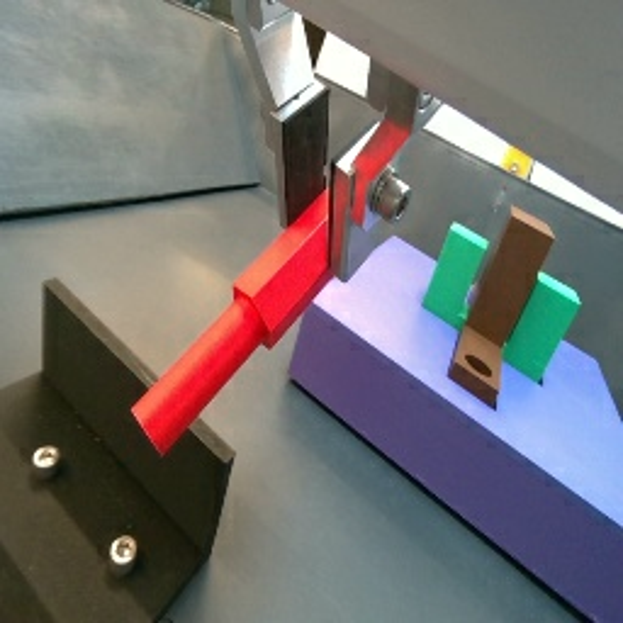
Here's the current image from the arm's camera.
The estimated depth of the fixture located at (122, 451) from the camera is 17.9 cm.
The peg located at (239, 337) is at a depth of 13.3 cm.
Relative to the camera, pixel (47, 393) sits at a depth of 19.6 cm.
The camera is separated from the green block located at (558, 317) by 27.9 cm.
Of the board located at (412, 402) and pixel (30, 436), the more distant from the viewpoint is the board located at (412, 402).
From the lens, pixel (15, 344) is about 22.0 cm away.
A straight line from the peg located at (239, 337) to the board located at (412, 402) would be 14.6 cm long.
